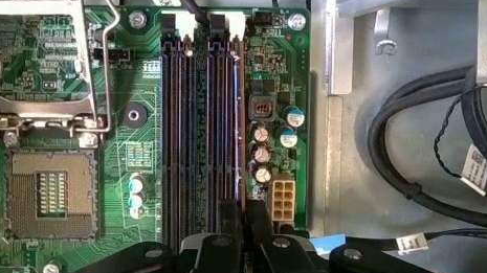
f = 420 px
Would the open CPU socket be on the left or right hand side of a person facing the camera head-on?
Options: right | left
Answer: right
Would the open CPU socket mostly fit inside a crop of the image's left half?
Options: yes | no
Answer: yes
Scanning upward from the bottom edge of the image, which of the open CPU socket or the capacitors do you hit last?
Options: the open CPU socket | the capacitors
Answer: the capacitors
